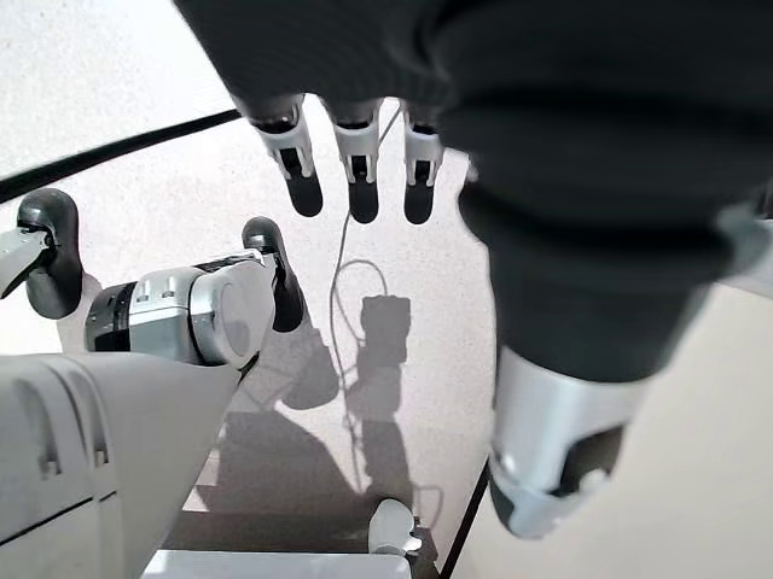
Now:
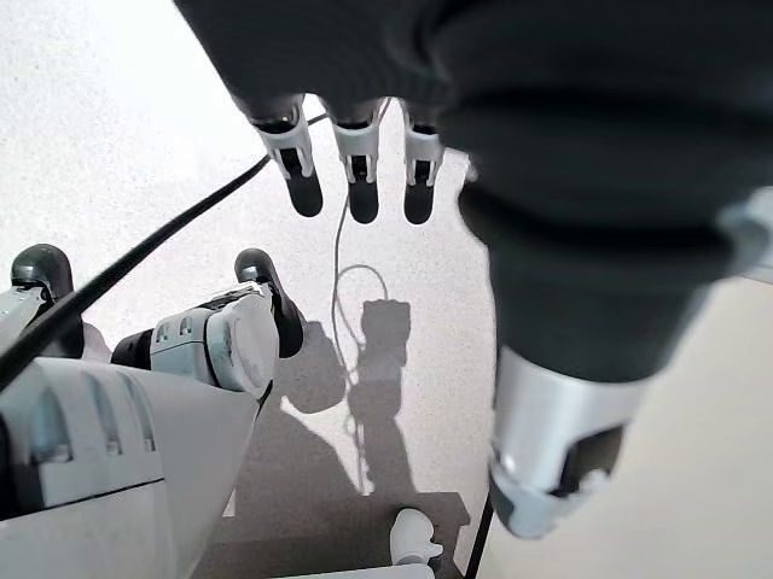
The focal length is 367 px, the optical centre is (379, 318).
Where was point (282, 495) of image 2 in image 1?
[265, 470]
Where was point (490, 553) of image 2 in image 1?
[468, 552]
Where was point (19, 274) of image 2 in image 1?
[26, 216]
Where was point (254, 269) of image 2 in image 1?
[261, 238]
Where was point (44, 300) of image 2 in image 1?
[46, 246]
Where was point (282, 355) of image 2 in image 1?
[276, 327]
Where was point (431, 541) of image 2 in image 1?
[411, 534]
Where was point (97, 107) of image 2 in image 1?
[120, 53]
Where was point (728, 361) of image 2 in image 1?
[739, 383]
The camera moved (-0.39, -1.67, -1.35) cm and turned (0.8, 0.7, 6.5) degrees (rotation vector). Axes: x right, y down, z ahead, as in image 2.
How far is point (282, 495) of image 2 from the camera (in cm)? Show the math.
Same point in image 1: (265, 470)
Lens distortion: small
Without the rotation = (265, 470) rotated by (-0.8, -0.7, -6.5) degrees = (278, 489)
Parallax in y = 489 - 495 = -6 px, too small to triangulate
Depth ≈ 72.9 cm
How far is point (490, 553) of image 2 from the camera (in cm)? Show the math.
Same point in image 1: (468, 552)
Lens distortion: small
Without the rotation = (468, 552) rotated by (-0.8, -0.7, -6.5) degrees = (490, 547)
Parallax in y = 547 - 553 = -6 px, too small to triangulate
Depth ≈ 86.7 cm
